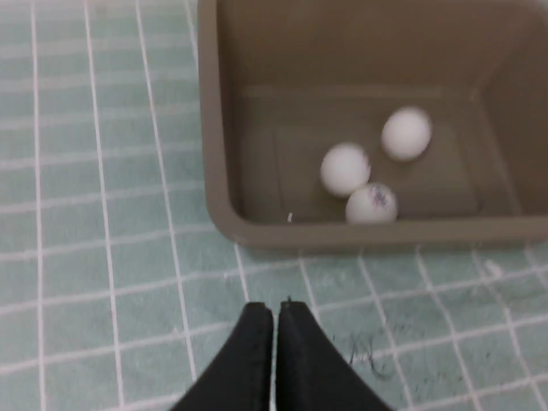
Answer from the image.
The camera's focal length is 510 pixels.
1. In terms of depth, which comes first from the camera: point [469, 367] or point [466, 176]?
A: point [469, 367]
B: point [466, 176]
A
2. Pick the nearer of point [153, 51] and point [292, 242].
A: point [292, 242]
B: point [153, 51]
A
3. Is point [29, 381] in front of point [505, 261], as seen from the camera?
A: Yes
B: No
A
4. At what distance from the camera does point [14, 44] appear?
A: 47 centimetres
B: 92 centimetres
A
